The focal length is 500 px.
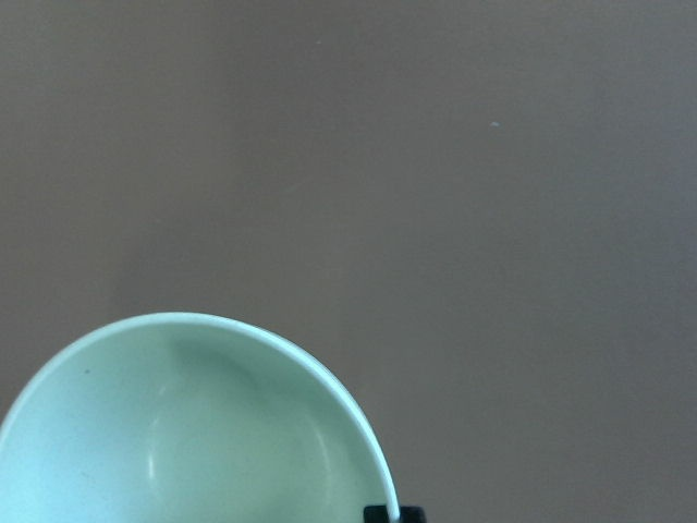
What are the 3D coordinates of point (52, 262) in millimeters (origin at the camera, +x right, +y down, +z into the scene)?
(-168, 1, 284)

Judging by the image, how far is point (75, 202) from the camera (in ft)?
0.92

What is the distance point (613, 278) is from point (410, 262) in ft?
0.29

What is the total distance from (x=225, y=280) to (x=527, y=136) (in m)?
0.16

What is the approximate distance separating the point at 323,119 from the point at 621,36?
138 mm

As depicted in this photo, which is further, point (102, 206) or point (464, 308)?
point (102, 206)

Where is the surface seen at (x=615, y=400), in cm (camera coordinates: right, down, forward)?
(11.6, 6.1, 22.0)

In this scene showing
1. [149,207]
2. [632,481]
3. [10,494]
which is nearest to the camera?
[10,494]

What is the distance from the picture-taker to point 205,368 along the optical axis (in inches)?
7.45

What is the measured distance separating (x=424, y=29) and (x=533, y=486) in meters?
0.22

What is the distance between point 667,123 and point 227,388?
0.21m

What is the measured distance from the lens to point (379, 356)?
24.3 cm

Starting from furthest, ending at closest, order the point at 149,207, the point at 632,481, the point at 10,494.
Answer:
the point at 149,207 → the point at 632,481 → the point at 10,494

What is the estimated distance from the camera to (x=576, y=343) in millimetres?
223

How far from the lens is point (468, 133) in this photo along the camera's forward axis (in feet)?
0.77

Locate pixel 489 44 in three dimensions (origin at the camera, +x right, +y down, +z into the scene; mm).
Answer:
(64, -99, 231)

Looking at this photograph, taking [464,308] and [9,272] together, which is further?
[9,272]

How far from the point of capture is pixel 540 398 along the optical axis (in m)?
0.23

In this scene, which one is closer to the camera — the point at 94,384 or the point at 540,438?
the point at 94,384

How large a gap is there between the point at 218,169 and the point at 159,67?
66 mm

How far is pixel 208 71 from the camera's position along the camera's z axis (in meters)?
0.26

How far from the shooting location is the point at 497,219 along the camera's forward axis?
0.757 ft

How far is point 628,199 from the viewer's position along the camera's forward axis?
219mm
